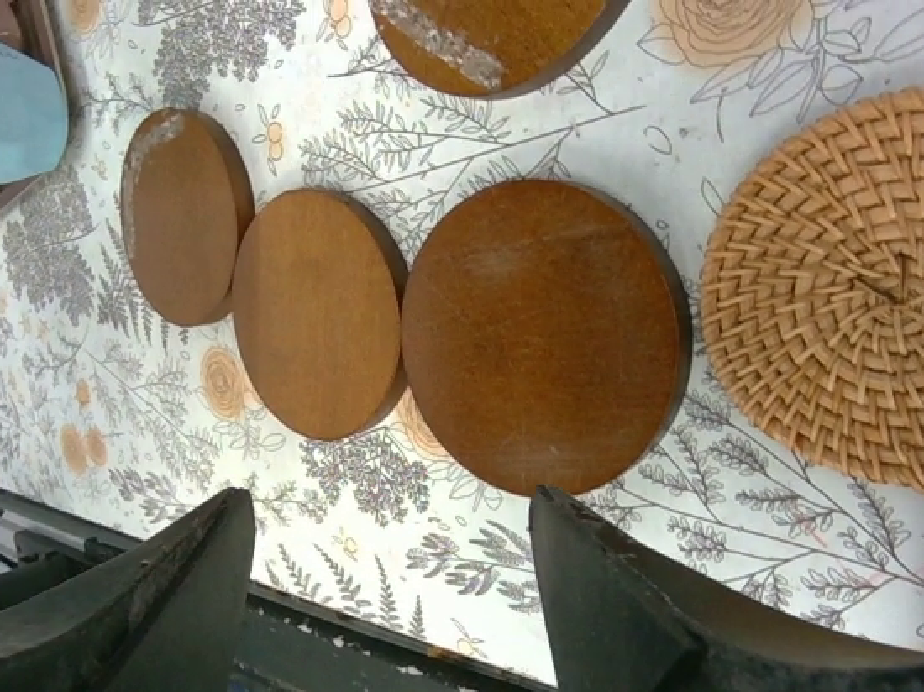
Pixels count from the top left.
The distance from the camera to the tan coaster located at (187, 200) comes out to 36.2 cm.
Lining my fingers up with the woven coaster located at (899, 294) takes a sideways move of 12.6 cm right.
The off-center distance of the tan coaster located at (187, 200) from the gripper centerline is 10.3 cm left.
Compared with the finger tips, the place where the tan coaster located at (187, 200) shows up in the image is higher.
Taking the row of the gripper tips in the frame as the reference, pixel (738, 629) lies below it.
